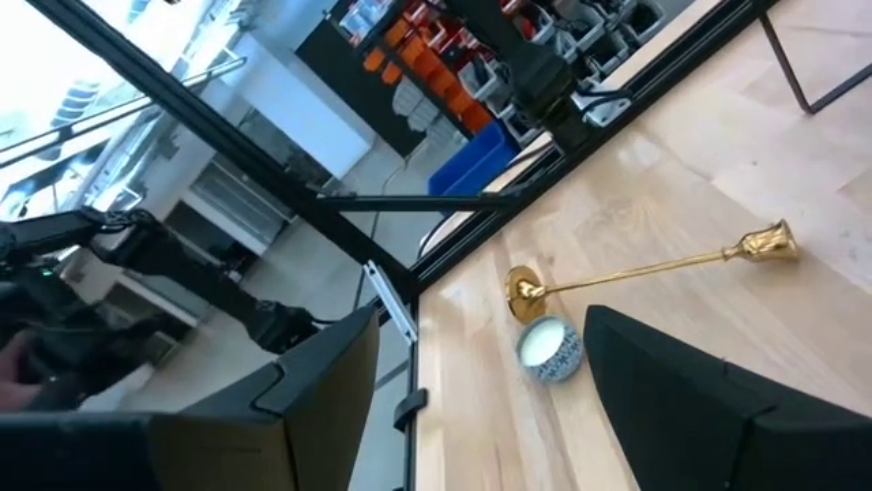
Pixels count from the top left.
1. How far ahead along the tool axis is the pale round candle at 542,340 from the TCP (inches)?
10.6 inches.
2. How far back from the lens is the gold candle stick holder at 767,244 (inches)?
12.9 inches.
3. Sideways adjustment for the gold candle stick holder (inches)?
Right: 9.3 inches.
4. Teleop check: in the wrist view, should I jog up or down to line up with the pale round candle at 542,340, and how far (inches)?
Down: 6.9 inches.
5. So is the pale round candle at 542,340 left of the fingers, or right of them?
Right.
